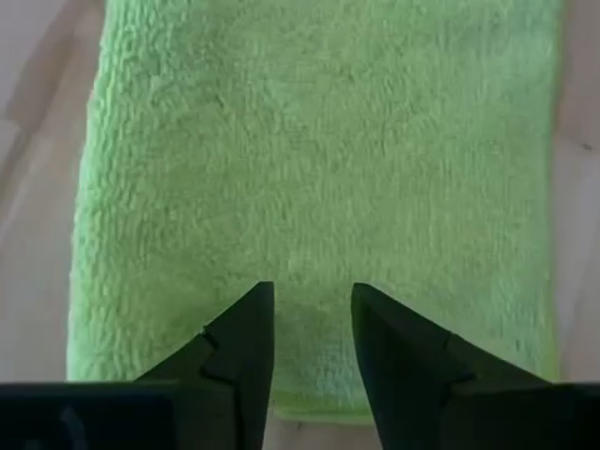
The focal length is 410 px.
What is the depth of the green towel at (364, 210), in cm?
13.1
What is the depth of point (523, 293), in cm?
13.2
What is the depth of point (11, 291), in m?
0.109
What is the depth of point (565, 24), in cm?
15.2
